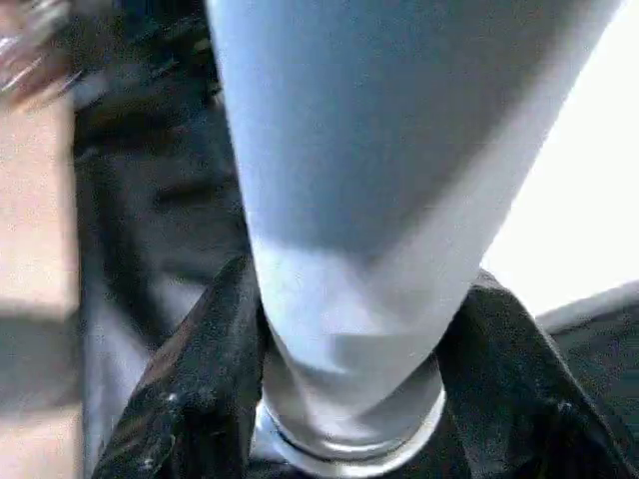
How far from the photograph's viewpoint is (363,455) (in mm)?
101

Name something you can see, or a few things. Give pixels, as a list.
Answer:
- leg (368, 150)
